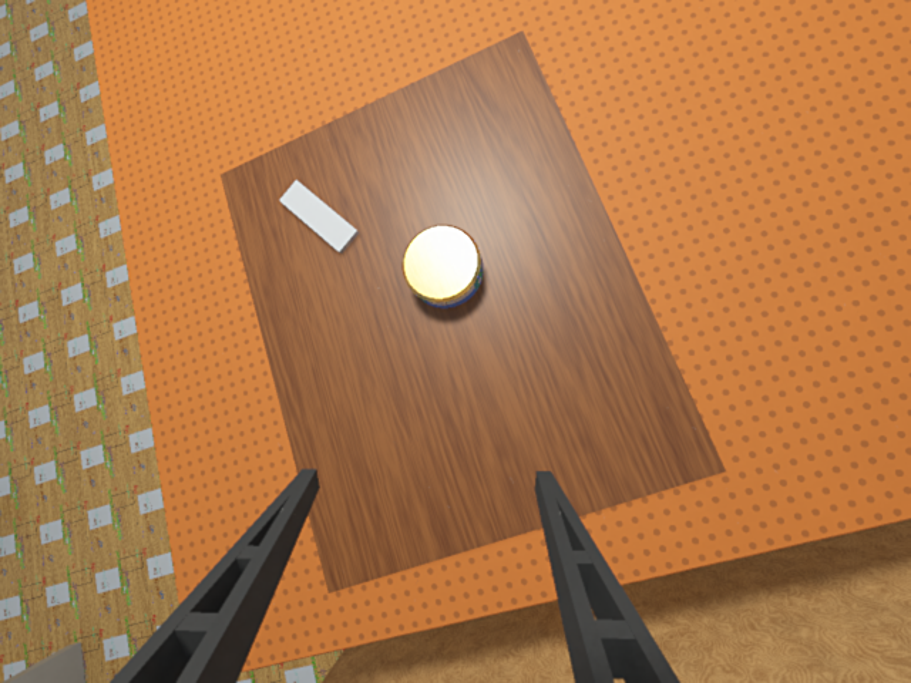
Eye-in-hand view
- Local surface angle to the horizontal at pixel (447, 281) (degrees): 0
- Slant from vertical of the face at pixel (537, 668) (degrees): 0
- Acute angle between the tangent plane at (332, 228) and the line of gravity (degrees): 90
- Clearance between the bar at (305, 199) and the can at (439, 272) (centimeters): 8
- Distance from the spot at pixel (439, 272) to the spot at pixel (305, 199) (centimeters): 21
